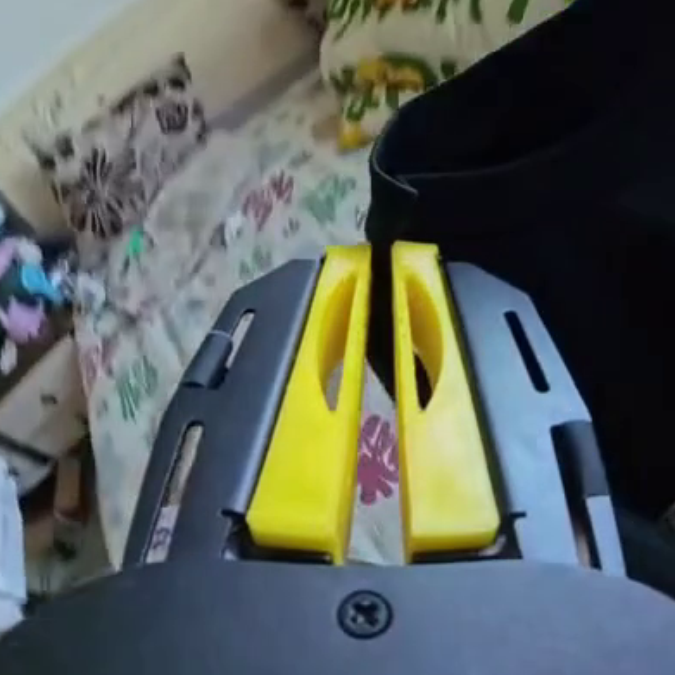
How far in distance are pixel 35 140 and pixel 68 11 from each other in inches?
21.46

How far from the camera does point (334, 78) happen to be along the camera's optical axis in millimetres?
1397

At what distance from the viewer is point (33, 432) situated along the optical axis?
1720 millimetres

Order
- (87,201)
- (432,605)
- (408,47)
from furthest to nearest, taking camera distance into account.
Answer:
(87,201)
(408,47)
(432,605)

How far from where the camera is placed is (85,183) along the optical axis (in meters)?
1.548

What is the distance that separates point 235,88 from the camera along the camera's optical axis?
5.939ft

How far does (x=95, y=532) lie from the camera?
164.9 centimetres

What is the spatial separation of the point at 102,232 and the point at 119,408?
75.1 cm

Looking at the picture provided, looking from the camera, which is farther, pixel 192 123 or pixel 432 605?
pixel 192 123

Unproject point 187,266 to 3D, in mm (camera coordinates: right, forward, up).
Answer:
(-447, 1391, 198)

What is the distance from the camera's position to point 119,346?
4.494ft

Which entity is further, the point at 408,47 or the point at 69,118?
the point at 69,118

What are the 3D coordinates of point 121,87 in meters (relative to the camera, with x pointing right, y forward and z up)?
(-0.891, 1.655, 0.953)

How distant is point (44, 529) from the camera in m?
1.637

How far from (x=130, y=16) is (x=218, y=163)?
0.815 m

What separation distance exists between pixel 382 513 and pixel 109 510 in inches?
26.73

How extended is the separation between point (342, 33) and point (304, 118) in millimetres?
353

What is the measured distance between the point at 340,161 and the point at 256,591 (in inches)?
53.36

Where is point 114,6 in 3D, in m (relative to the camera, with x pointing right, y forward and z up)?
(-0.953, 1.546, 1.287)

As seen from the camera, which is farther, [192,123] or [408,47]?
[192,123]

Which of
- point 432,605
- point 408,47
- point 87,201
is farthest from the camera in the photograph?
point 87,201

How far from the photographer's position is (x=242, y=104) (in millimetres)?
1836

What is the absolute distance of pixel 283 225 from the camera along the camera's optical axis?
4.216ft
